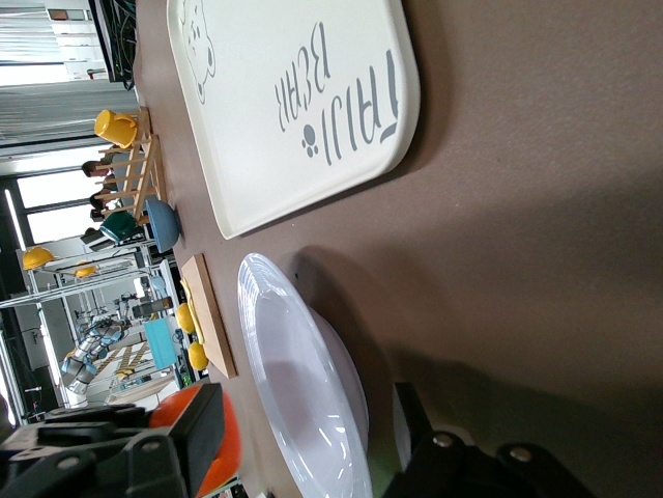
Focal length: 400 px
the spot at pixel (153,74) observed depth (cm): 74.6
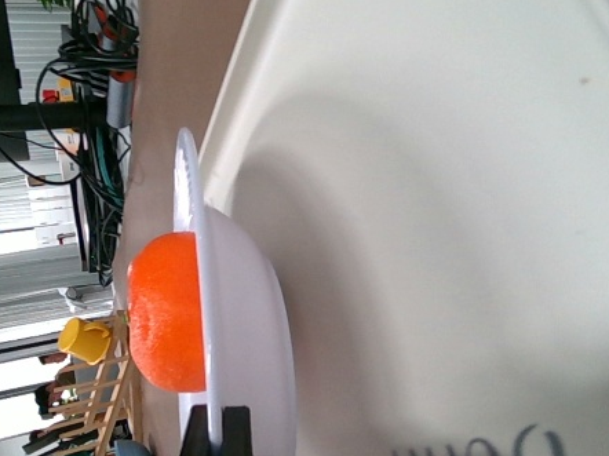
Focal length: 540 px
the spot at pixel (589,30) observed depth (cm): 10.4
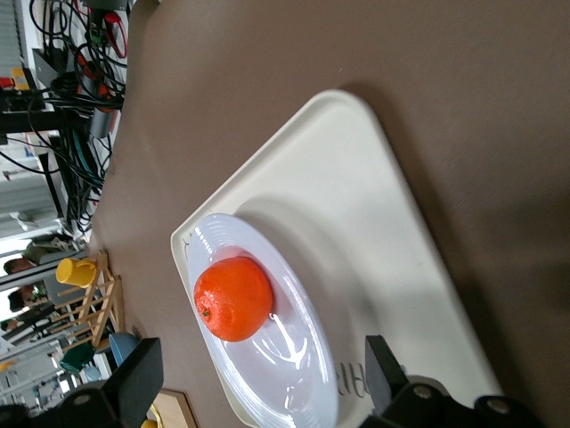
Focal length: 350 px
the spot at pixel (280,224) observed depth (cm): 29.0
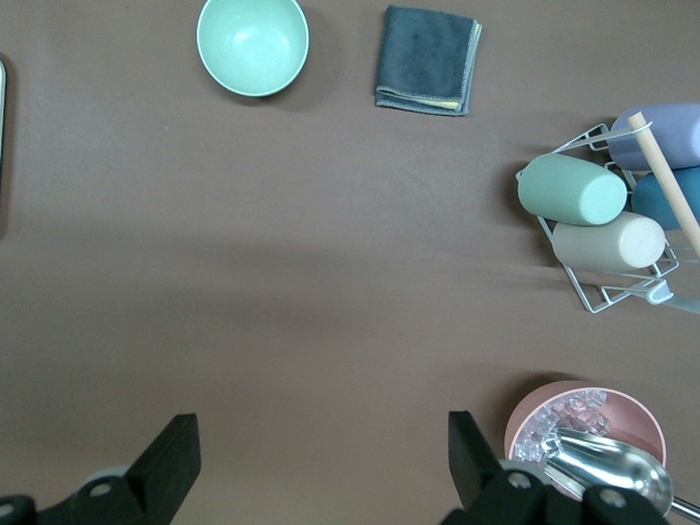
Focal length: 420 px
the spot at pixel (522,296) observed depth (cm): 59.9
